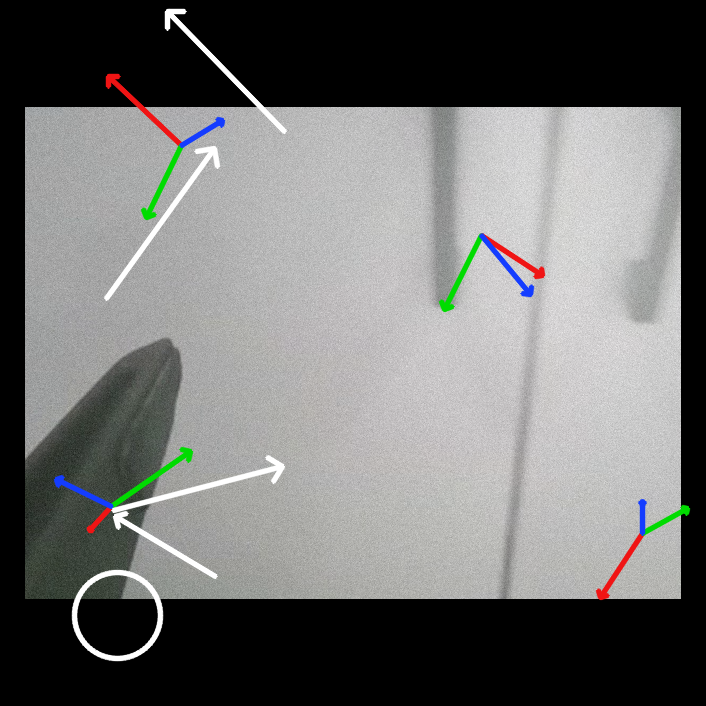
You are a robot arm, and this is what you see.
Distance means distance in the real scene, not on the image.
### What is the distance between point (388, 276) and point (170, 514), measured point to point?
My estimate is 22.0 cm.

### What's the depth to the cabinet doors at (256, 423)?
Close to 37.0 cm.

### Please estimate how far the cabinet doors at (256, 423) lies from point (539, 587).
roughly 19.4 cm

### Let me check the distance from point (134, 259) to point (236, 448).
The distance is about 11.8 cm.

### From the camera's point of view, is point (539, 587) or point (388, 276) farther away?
The farther one is point (539, 587).

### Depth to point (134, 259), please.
Its depth is about 32.1 cm.

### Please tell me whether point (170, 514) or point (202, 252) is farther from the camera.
Point (170, 514) is deeper.

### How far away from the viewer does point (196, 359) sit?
Approximately 35.1 cm.

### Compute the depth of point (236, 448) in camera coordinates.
I'd estimate 38.4 cm.

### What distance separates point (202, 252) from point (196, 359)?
Roughly 6.2 cm in a straight line.

